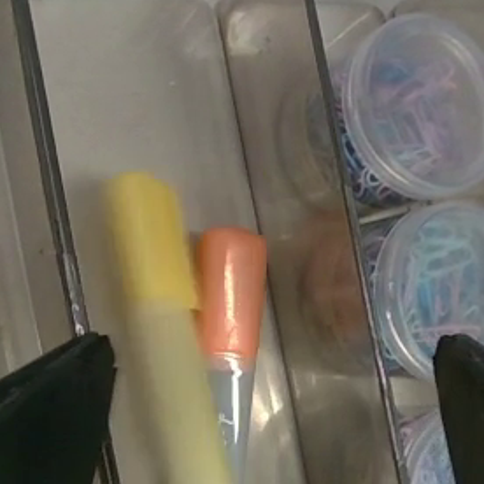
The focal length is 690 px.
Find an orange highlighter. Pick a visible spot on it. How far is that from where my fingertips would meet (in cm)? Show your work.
Where the fingertips would meet: at (272, 347), depth ≈ 14.9 cm
Orange highlighter: at (230, 253), depth ≈ 22.0 cm
Forward = object depth − fingertip depth = 22.0 − 14.9 = 7.1 cm
Right of the fingertips ≈ -1.6 cm
Down from the fingertips ≈ -2.2 cm
Straight-line distance = √(forward² + right² + down²) = √(7.1² + (-1.6)² + (-2.2)²) = 7.6 cm
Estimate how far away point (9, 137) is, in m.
0.202
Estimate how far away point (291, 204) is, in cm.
22.4
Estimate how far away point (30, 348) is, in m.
0.204
